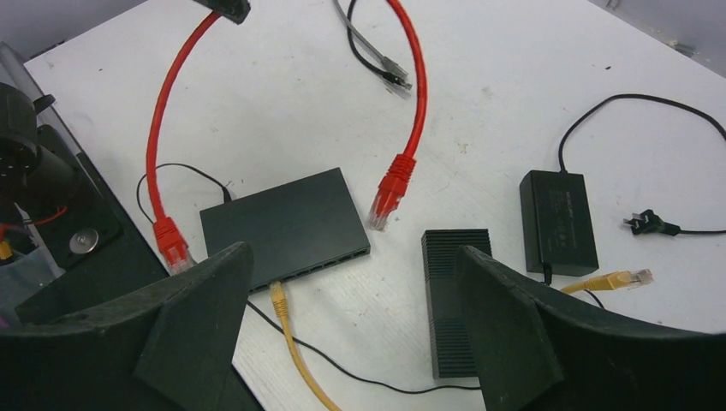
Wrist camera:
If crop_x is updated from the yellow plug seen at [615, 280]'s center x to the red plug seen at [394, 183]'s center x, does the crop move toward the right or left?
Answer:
left
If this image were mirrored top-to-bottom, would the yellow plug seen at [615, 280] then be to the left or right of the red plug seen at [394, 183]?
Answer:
right
